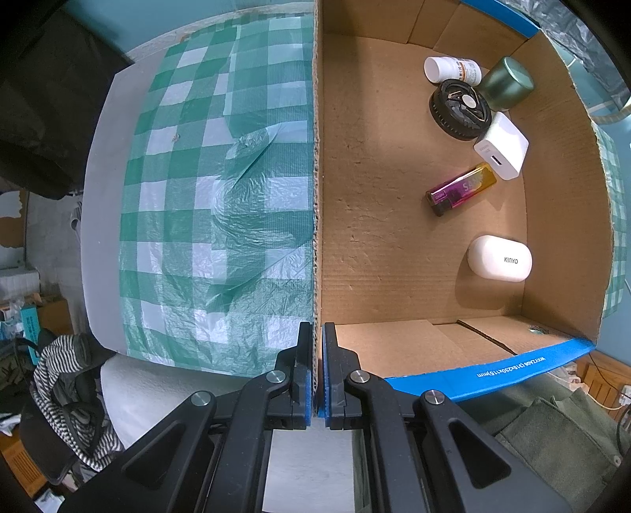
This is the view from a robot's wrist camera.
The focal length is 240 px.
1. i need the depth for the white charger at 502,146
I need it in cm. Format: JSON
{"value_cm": 14.7}
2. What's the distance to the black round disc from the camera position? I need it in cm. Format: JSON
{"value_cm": 14.8}
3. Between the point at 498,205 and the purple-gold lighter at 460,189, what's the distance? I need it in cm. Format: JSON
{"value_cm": 5.5}
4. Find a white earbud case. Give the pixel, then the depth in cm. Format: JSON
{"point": [500, 258], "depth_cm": 15.8}
